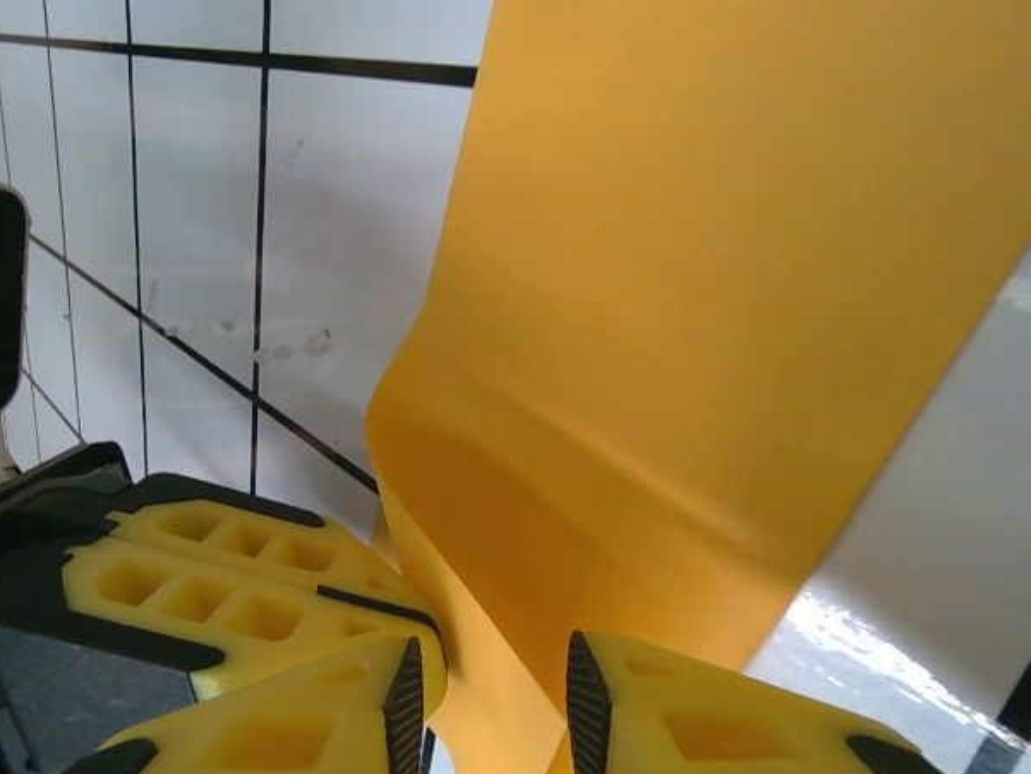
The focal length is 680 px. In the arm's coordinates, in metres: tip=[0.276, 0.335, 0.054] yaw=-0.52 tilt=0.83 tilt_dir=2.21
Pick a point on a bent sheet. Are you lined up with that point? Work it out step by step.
Bent sheet: pixel (704, 258)
Where the gripper would land if it went straight down: (660, 580)
Error right in the image ≈ 0.008 m
Error up in the image ≈ 0.056 m
Image right, in the arm's axes = (cos(yaw), sin(yaw)) = (cos(-0.52), sin(-0.52)) = (0.868, -0.497)
Image up, in the arm's axes = (-sin(yaw), cos(yaw)) = (0.497, 0.868)
Move = error right · image right + error up · image up = 0.008 · (0.868, -0.497) + 0.056 · (0.497, 0.868) = (0.035, 0.045) m
New position = tip + move = (0.276, 0.335) + (0.035, 0.045) = (0.311, 0.380) m
Length of the move = √(0.035² + 0.045²) = 0.057 m
Lined up (within 0.02 m)? 0.057 ≥ 0.02, so no
